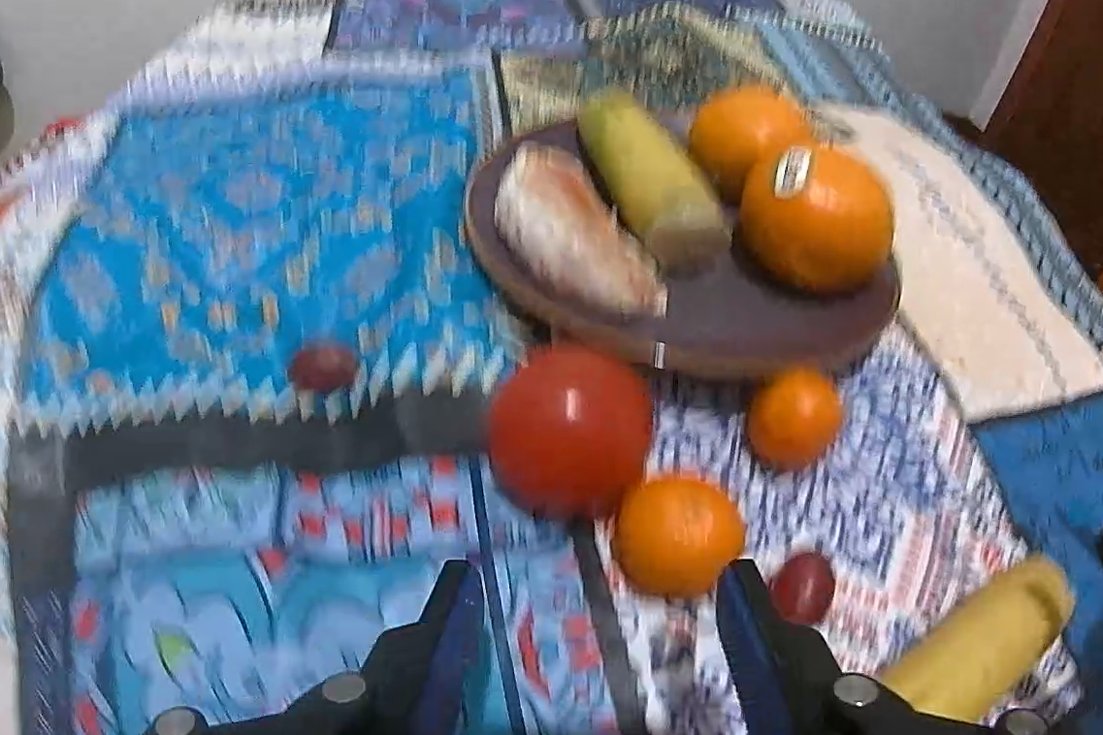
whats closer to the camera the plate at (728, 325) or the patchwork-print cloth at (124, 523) patchwork-print cloth
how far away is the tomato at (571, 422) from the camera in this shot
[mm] 158
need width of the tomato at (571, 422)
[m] 0.045
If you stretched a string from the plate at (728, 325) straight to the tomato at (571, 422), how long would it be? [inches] 3.8
